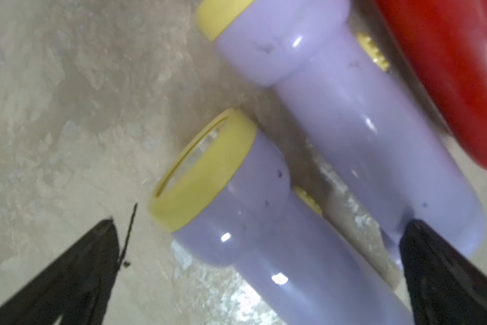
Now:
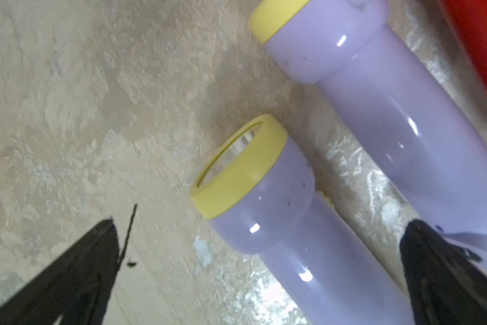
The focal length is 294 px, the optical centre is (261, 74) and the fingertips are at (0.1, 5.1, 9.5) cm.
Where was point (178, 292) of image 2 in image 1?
[154, 300]
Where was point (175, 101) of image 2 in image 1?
[145, 84]
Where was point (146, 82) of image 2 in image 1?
[110, 64]
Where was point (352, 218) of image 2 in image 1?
[333, 218]
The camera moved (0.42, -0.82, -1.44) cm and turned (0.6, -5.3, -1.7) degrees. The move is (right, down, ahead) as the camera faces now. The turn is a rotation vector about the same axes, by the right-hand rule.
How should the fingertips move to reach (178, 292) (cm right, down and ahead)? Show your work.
Match in image 1: (154, 300)
Lens distortion: small
Corrected for the turn = (154, 300) rotated by (-0.6, 5.3, 1.7) degrees = (177, 295)
Disparity in y = 295 - 292 = 3 px, too small to triangulate
Depth ≈ 16.2 cm
Right of the camera ≈ -4.6 cm
Down from the camera ≈ 11.2 cm
From the fingertips = (right, down, depth) - fingertips = (-4.6, 11.2, 16.2) - (0.1, 5.1, 9.5) = (-4.7, 6.1, 6.7) cm
Would closing now pinch that exact spot? no
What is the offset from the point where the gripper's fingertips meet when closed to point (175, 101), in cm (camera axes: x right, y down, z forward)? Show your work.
Match in image 1: (145, 84)
Lens distortion: small, but non-square pixels can throw off triangulation
Depth ≈ 14.8 cm
Right of the camera ≈ -4.3 cm
Down from the camera ≈ 1.2 cm
From the fingertips = (right, down, depth) - fingertips = (-4.3, 1.2, 14.8) - (0.1, 5.1, 9.5) = (-4.4, -3.9, 5.3) cm
Would closing now pinch that exact spot? no
